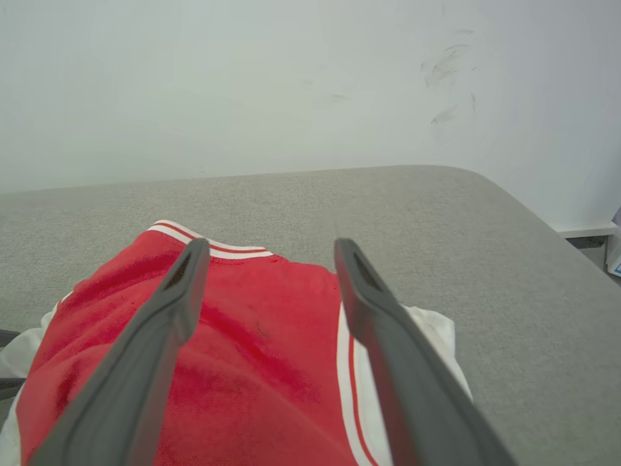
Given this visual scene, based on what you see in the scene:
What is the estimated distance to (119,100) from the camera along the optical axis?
1.726ft

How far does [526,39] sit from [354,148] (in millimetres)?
339

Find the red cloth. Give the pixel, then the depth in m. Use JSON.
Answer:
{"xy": [257, 350], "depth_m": 0.199}

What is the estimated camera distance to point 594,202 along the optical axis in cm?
81.7

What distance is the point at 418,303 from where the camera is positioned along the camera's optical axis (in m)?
0.28

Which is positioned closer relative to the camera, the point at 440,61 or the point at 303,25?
the point at 303,25

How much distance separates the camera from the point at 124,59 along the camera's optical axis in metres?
0.49

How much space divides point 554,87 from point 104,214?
0.80 m

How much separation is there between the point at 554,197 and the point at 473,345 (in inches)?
28.01

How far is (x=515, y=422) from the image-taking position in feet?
0.70

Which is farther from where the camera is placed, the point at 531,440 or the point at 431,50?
the point at 431,50

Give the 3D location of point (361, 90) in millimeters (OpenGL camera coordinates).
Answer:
(90, 258, -585)

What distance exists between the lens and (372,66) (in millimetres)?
563

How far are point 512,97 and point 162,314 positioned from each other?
75.0cm

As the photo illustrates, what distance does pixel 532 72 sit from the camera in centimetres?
61.2

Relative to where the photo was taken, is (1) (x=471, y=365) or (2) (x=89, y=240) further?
(2) (x=89, y=240)

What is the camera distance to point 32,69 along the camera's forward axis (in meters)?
0.47

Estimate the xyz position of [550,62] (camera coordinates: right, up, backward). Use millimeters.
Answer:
(432, 308, -605)
